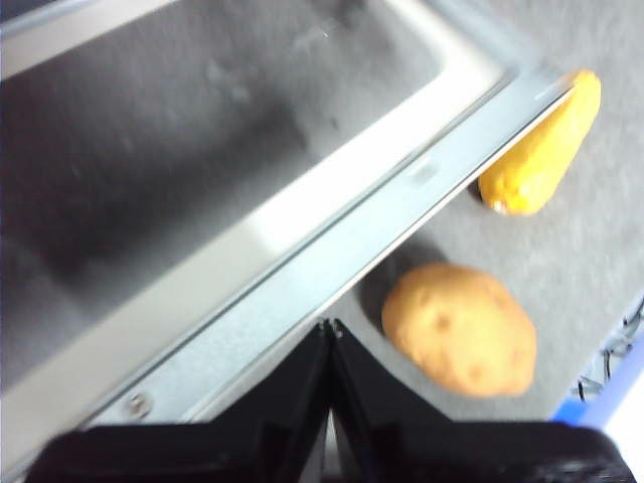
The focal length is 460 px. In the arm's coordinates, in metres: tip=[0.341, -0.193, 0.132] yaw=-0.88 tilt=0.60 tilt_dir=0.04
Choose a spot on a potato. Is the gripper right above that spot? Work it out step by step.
Potato: pixel (461, 327)
Spot straight below the gripper: (261, 330)
Error right in the image ≈ 0.100 m
Error up in the image ≈ -0.001 m
Image right, in the arm's axes = (cos(yaw), sin(yaw)) = (cos(-0.88), sin(-0.88)) = (0.637, -0.771)
Image up, in the arm's axes = (-sin(yaw), cos(yaw)) = (0.771, 0.637)
Move = error right × image right + error up × image up = 0.100 × (0.637, -0.771) + (-0.001) × (0.771, 0.637) = (0.063, -0.078) m
Target = tip + move = (0.341, -0.193) + (0.063, -0.078) = (0.404, -0.271) m
Length of the move = √(0.063² + (-0.078)²) = 0.100 m
Lined up (within 0.02 m)? 0.100 ≥ 0.02, so no
